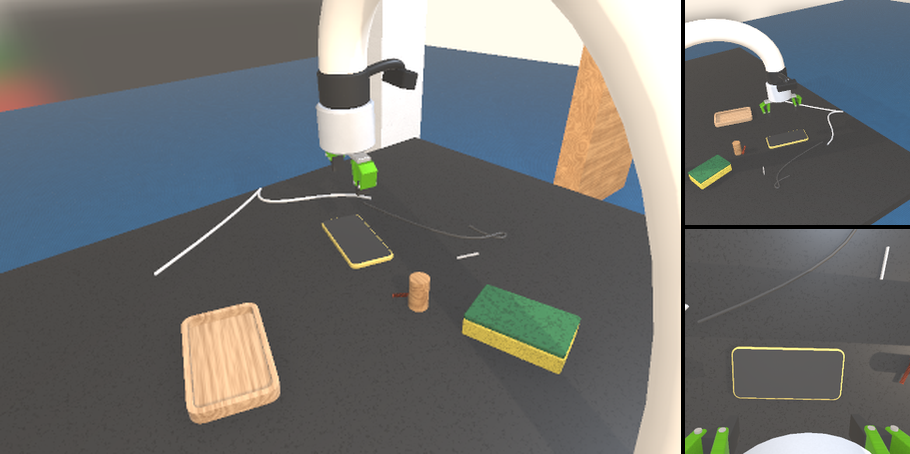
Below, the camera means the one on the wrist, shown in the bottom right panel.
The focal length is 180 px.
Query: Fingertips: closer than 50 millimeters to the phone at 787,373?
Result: No
